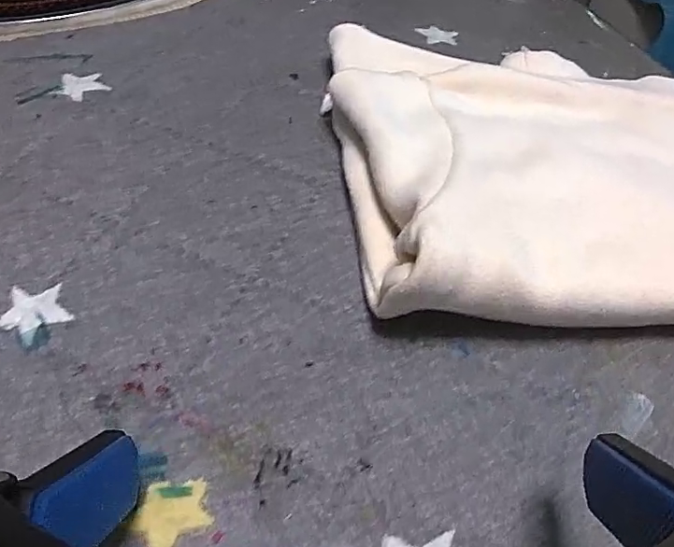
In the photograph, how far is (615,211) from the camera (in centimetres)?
22.3

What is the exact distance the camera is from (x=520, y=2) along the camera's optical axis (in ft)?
1.371

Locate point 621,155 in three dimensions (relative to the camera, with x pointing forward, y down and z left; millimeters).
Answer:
(257, -47, -112)

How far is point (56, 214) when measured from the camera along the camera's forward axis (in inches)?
8.78

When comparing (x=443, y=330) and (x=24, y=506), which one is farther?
(x=443, y=330)

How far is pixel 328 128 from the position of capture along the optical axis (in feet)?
0.914

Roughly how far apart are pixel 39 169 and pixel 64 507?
162 mm

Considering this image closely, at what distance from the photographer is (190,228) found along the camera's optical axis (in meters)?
0.227

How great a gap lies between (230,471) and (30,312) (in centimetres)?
7.9

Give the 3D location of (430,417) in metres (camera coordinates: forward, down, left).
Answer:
(0.188, 0.040, -0.026)

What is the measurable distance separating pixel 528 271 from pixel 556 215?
32 millimetres

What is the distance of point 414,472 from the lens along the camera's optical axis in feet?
0.575

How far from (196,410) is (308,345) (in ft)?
0.127

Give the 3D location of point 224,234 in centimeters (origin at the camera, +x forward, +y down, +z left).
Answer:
(22.7, -1.3, 3.7)

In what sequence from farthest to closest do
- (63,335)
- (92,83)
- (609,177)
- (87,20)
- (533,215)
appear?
1. (87,20)
2. (92,83)
3. (609,177)
4. (533,215)
5. (63,335)

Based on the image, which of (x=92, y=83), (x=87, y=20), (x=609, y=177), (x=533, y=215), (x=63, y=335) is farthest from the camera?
(x=87, y=20)

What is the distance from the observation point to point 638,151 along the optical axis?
26.3cm

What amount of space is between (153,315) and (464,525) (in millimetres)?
105

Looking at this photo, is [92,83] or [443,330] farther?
[92,83]

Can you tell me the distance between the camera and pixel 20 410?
0.170 meters

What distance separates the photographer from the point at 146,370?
0.608ft

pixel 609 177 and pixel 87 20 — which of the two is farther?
pixel 87 20

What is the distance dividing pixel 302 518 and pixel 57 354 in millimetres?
82
